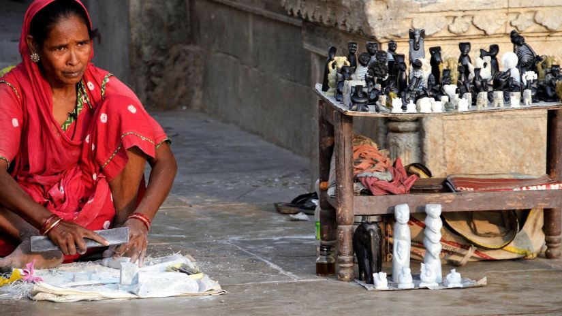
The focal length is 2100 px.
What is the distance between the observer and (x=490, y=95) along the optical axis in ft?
29.3

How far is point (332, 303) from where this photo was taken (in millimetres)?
8148

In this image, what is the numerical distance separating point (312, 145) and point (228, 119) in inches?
226

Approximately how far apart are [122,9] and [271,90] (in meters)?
3.53

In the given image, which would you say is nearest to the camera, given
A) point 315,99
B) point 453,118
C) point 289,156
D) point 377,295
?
point 377,295

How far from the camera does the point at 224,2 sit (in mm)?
18250

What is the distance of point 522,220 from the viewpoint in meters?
9.69

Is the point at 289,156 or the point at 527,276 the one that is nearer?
the point at 527,276

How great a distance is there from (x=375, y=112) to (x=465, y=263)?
3.83ft

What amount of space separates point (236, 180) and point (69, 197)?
4815 mm

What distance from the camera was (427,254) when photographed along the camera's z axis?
28.5 ft

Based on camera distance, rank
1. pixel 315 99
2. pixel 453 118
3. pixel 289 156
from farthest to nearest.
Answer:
pixel 289 156, pixel 315 99, pixel 453 118

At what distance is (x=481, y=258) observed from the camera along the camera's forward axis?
373 inches

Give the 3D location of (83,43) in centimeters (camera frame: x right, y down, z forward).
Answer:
(-85, -49, 901)

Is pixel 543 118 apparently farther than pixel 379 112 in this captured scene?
Yes

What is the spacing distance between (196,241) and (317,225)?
118cm

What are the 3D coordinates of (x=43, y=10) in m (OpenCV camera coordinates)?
(-1.01, -0.63, 8.93)

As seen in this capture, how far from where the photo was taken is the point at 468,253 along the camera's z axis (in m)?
9.22

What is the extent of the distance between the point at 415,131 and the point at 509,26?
2.41 feet

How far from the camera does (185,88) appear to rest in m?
20.0

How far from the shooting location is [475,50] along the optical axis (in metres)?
11.0

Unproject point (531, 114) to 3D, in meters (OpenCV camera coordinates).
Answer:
(1.32, -0.23, 11.04)
